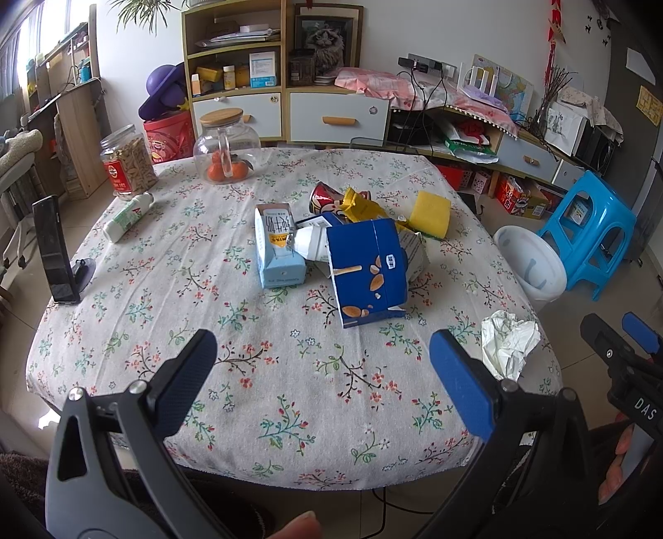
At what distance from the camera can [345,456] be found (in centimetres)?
16.6

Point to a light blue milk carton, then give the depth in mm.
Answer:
[278,247], 288 mm

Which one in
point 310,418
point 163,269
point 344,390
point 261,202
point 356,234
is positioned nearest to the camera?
point 310,418

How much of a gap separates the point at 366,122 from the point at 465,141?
0.46 m

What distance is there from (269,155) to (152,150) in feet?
2.73

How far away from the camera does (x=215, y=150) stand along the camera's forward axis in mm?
387

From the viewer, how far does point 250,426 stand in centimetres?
17.8

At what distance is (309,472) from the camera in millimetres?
156

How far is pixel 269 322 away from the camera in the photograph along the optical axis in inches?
10.15

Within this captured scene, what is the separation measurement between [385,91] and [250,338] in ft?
3.06

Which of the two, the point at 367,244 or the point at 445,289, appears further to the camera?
the point at 445,289

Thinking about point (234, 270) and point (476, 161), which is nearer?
point (234, 270)

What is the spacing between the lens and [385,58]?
86.5cm

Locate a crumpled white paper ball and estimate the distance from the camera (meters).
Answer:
[509,342], 0.184 meters

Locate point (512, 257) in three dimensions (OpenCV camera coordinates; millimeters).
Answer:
(435, -6, 462)

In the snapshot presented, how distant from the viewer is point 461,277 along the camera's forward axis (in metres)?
0.31

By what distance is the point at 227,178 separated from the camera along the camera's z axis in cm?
43.4

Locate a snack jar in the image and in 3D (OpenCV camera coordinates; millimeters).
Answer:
(127, 164), at (-388, -191, 370)

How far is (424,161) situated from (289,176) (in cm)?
33.8

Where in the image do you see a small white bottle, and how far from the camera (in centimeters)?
(127, 214), 33.1 centimeters

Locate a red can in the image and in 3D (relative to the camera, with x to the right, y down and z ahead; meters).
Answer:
[325, 197], at (0.005, -0.088, 0.349)

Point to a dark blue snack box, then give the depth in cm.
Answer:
[367,272], 24.1 cm

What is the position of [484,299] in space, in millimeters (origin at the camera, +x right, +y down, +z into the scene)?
(213, 51, 282)
